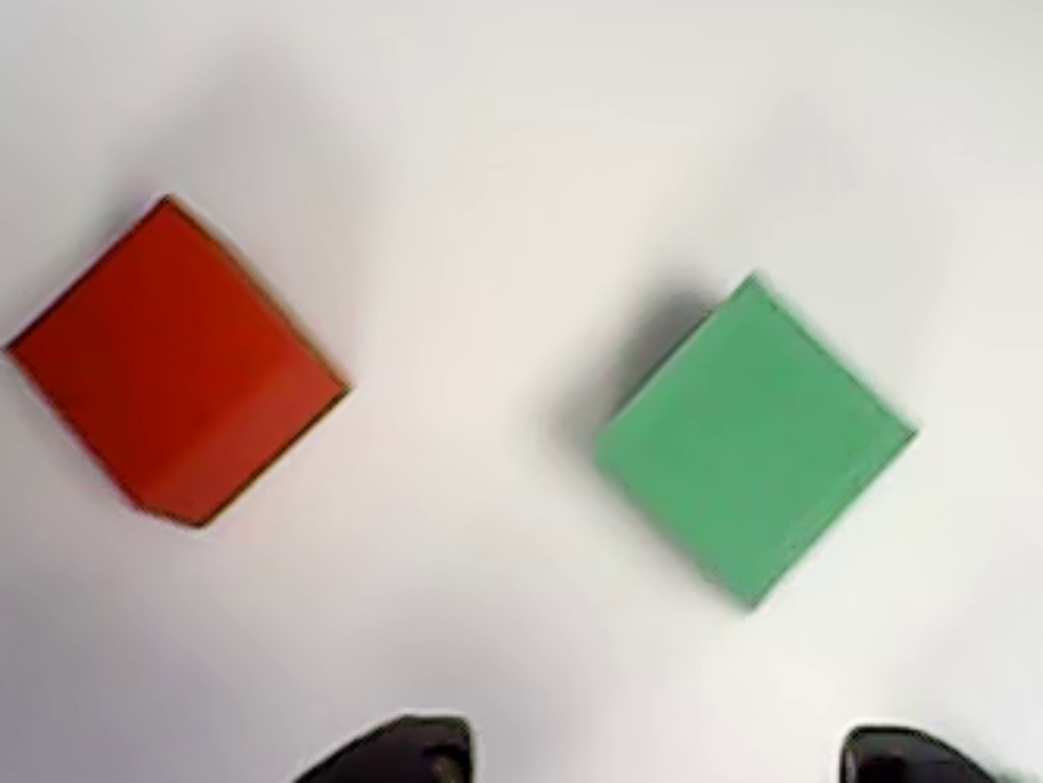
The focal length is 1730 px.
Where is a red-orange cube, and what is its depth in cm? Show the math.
Position in the image: (164, 355)
Opposite edges: (89, 448), (260, 292)
Size in the image = √((260 − 89)² + (448 − 292)²) = 231 px
Actual size ≈ 2.2 cm
Depth = focal length × actual size ÷ size in the image = 1730 × 2.2 ÷ 231 = 16.5 cm
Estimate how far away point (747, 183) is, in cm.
17.5
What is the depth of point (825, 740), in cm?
16.6
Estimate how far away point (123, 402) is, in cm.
15.4
